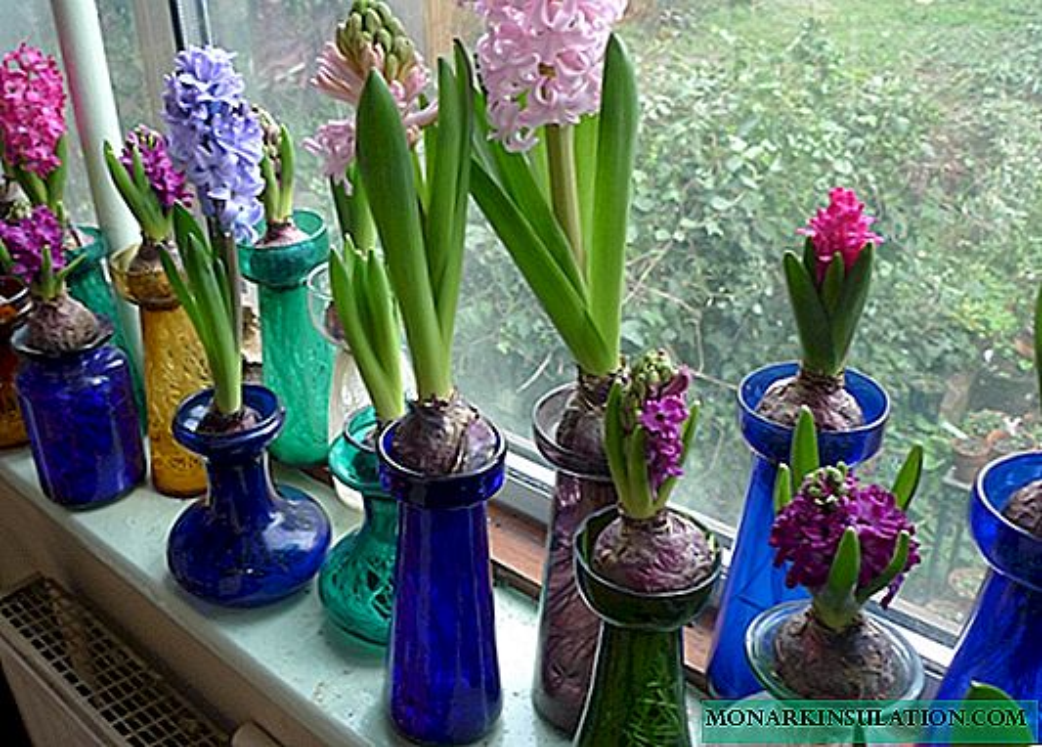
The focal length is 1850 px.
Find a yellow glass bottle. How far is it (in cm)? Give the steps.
Location: (165, 368)
Edge pixels: (137, 247), (184, 495)
Size in the image = √((184 - 137)² + (495 - 247)²) = 252 px
Physical size ≈ 18.9 cm
Distance from the camera = focal length · physical size / size in the image = 1850 · 18.9 / 252 = 138.8 cm
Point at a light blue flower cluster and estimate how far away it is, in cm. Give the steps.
Location: (216, 137)
Edge pixels: (190, 47), (245, 241)
Size in the image = √((245 - 190)² + (241 - 47)²) = 202 px
Physical size ≈ 12.3 cm
Distance from the camera = focal length · physical size / size in the image = 1850 · 12.3 / 202 = 112.6 cm
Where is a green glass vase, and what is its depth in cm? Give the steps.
Location: (294, 339)
Edge pixels: (294, 212), (305, 466)
Size in the image = √((305 - 294)² + (466 - 212)²) = 254 px
Physical size ≈ 18.7 cm
Distance from the camera = focal length · physical size / size in the image = 1850 · 18.7 / 254 = 136.2 cm
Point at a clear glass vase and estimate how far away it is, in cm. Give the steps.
Location: (560, 575)
Edge pixels: (564, 728), (571, 384)
Size in the image = √((571 - 564)² + (728 - 384)²) = 344 px
Physical size ≈ 20.7 cm
Distance from the camera = focal length · physical size / size in the image = 1850 · 20.7 / 344 = 111.3 cm
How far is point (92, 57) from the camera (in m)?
1.455
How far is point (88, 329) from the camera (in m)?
1.337
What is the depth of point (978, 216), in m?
1.058
